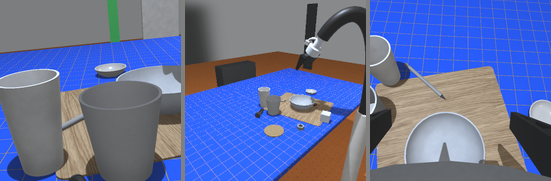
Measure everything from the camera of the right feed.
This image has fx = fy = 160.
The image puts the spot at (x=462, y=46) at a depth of 46 cm.
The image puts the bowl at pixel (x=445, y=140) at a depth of 36 cm.
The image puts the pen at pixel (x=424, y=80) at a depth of 40 cm.
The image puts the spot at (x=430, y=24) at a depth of 48 cm.
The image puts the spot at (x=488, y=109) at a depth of 40 cm.
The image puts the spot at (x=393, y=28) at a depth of 47 cm.
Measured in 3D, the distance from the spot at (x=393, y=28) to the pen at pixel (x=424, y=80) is 21 cm.
